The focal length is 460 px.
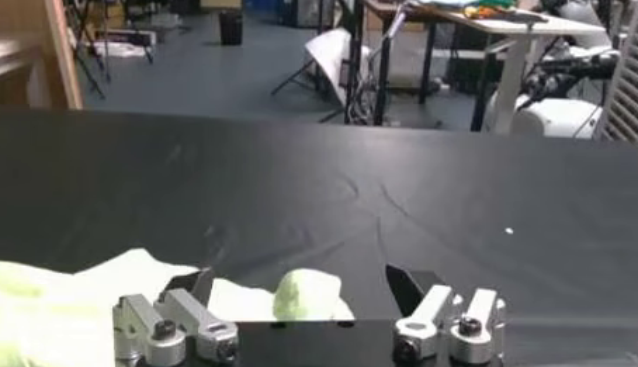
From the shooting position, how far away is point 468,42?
12.235 feet

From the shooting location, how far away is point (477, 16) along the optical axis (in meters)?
1.509

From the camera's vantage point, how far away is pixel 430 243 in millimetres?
368

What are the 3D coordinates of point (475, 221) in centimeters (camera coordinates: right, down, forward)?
(13.0, 3.1, 40.1)

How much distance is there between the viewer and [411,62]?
155.63 inches

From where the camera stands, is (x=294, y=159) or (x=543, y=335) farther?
(x=294, y=159)

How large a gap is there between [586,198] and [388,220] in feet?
0.636

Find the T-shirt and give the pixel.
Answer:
(305, 295)

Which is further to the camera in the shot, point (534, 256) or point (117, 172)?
point (117, 172)

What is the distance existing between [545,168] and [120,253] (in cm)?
42.1

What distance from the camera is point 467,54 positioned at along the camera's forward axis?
372.1cm

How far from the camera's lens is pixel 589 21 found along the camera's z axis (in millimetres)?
2241

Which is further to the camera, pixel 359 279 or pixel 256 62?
pixel 256 62

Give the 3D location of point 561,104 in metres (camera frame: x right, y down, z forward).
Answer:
(1.286, -0.423, 2.561)

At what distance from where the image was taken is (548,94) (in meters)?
2.008

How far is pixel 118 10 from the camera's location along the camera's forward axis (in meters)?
5.005

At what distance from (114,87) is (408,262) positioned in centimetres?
356.7

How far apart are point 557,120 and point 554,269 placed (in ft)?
7.987
